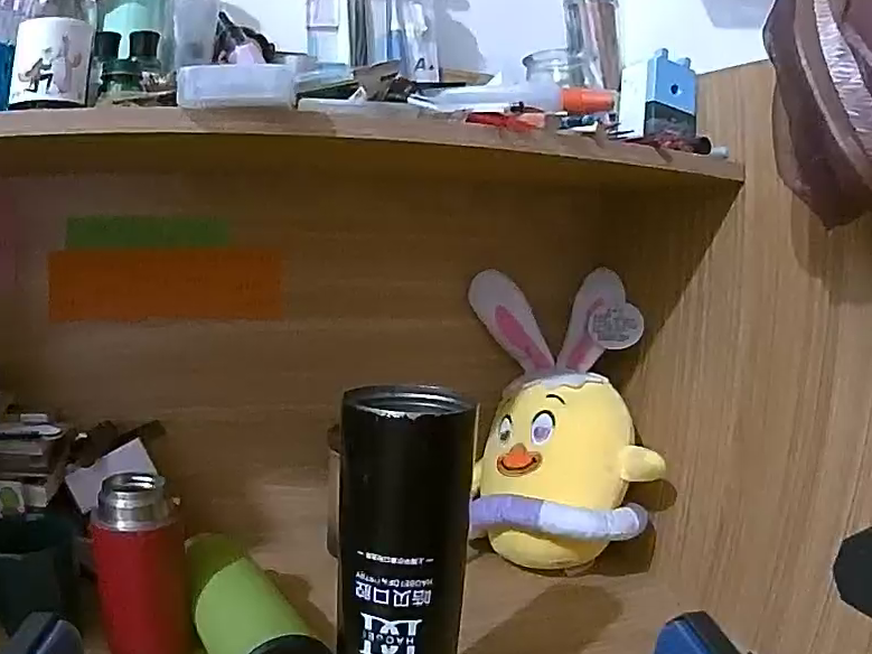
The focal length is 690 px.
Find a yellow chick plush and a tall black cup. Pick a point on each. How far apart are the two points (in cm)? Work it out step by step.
Yellow chick plush: pixel (558, 470), depth: about 55.5 cm
Tall black cup: pixel (400, 580), depth: about 30.9 cm
Difference in the image plane: about 14.7 cm
Depth difference = 55.5 - 30.9 = 24.6 cm
Distance = sqrt(difference in the image plane^2 + depth difference^2) = sqrt(14.7^2 + 24.6^2) = 28.7 cm
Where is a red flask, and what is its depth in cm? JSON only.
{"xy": [138, 570], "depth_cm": 40.8}
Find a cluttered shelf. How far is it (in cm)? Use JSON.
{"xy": [236, 130], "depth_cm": 35.6}
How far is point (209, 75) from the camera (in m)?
0.329
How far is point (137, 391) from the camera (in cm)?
59.1
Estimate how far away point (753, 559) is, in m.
0.463
